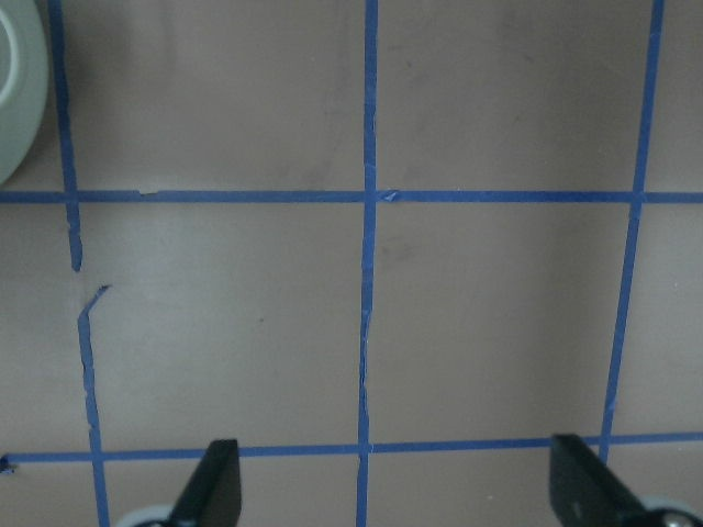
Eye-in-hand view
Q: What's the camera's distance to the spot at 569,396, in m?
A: 0.487 m
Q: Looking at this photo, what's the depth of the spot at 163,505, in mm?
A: 482 mm
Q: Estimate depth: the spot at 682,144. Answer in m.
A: 0.440 m
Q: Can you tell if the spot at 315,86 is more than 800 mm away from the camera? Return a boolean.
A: false
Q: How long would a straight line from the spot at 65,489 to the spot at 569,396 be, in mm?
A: 482 mm
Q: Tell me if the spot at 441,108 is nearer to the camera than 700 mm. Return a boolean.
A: true
